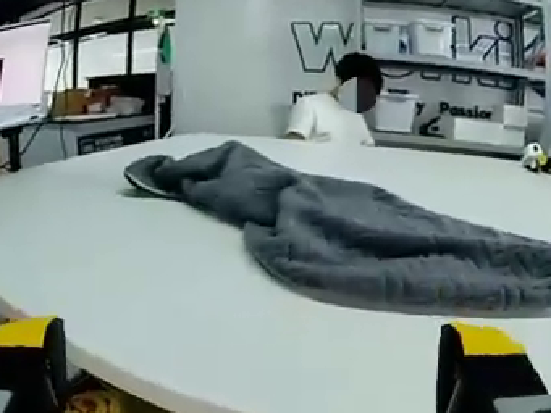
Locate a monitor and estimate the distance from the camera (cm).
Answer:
(5,65), 61.2 cm

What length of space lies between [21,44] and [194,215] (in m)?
0.682

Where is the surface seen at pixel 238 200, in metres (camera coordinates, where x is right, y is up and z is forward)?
(-0.049, 0.007, 0.453)

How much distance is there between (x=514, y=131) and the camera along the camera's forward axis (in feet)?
7.927

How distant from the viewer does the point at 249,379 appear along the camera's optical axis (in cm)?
19.3

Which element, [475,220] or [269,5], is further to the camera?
[269,5]

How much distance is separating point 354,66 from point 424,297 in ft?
5.143

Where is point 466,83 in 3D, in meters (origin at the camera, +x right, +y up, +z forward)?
(2.063, 1.240, 3.042)

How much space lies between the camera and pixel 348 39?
3.125 m

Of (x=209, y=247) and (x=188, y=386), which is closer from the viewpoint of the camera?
(x=188, y=386)

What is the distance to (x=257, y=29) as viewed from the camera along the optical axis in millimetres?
3074

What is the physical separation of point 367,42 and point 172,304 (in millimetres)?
2783

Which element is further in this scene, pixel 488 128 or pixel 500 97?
pixel 500 97

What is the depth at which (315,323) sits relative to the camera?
0.253 metres

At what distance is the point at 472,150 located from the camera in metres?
2.417

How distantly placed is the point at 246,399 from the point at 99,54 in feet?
16.089

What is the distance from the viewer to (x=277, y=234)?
1.173 ft

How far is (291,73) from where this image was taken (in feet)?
10.840
